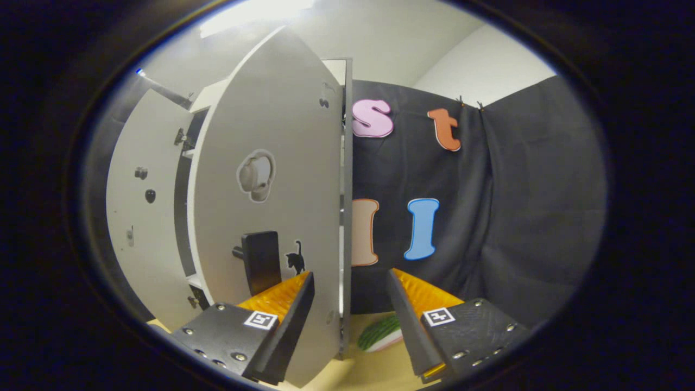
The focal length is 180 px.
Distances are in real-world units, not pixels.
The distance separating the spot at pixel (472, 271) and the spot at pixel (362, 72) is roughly 2.398 m.
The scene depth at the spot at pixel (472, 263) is 0.708 m.
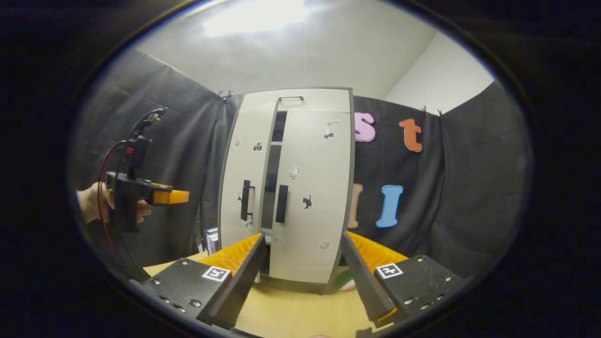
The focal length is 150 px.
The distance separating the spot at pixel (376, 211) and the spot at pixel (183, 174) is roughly 1.231 m.
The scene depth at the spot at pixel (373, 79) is 1.653 m.
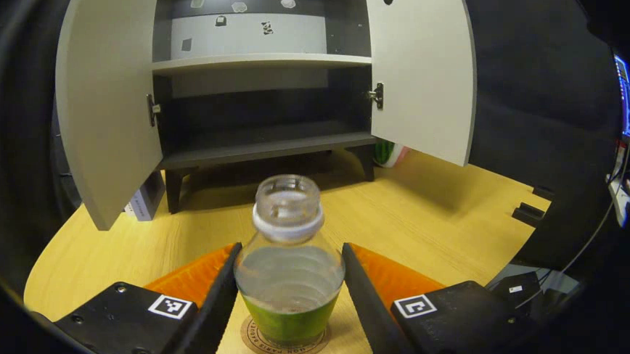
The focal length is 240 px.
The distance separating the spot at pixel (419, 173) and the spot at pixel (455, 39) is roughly 0.405 m.
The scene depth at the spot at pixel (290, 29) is 0.556 m.
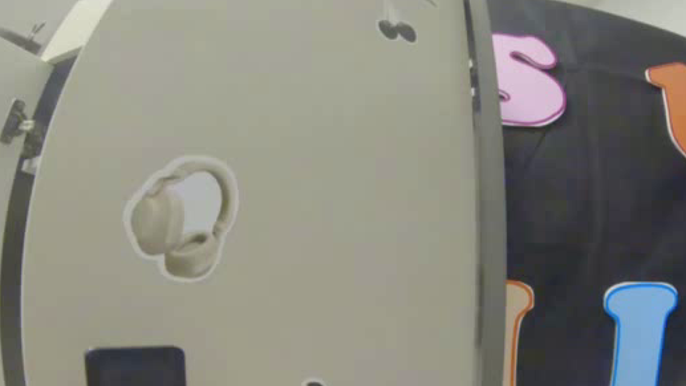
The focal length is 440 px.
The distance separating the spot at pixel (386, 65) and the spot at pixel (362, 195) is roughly 0.101 m.
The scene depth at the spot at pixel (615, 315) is 0.556 m.
